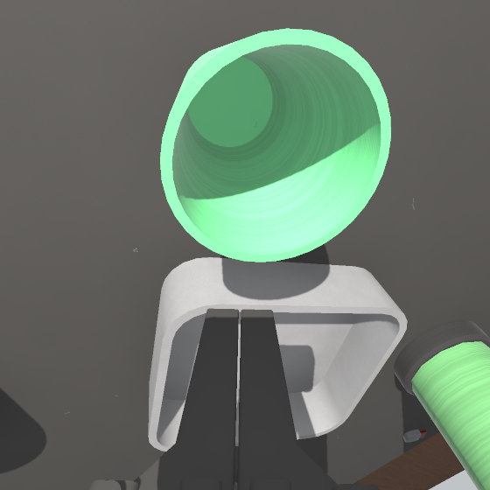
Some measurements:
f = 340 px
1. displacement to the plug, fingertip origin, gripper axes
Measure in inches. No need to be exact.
Should be 8 inches right, 13 inches down and 7 inches forward.
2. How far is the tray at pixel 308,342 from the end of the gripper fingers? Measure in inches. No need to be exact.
7 inches in a straight line.
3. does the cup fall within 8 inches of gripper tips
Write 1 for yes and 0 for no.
1
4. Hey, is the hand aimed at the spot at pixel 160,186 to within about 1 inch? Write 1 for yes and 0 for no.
0
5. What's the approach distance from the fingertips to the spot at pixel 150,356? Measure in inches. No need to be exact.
That'd be 4 inches.
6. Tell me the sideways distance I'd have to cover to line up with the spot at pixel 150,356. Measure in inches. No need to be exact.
About 3 inches left.
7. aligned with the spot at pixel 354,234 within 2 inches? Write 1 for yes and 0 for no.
0
